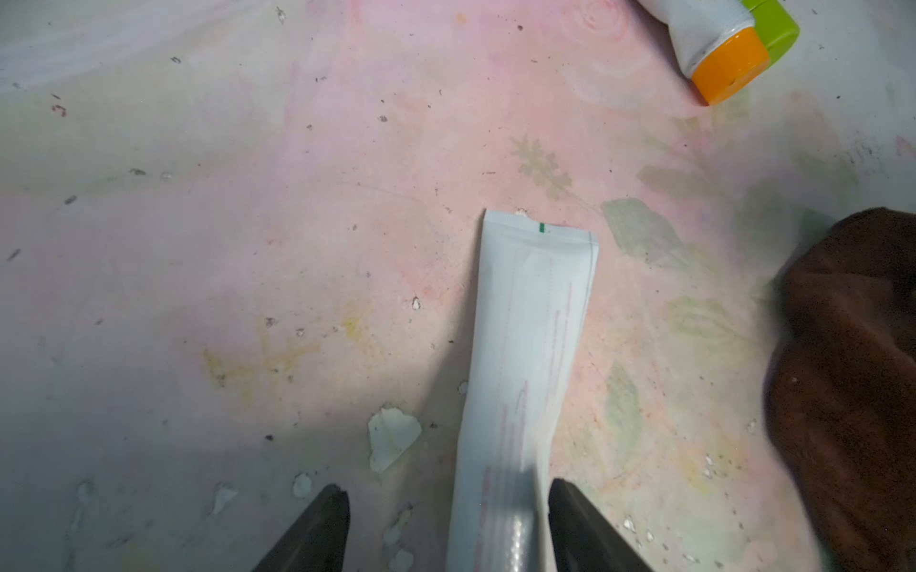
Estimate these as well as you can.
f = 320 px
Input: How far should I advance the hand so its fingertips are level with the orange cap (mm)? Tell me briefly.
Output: I'd say 138 mm.
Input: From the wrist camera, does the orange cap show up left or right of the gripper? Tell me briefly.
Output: Should be right.
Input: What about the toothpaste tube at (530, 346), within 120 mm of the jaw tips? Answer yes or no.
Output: yes
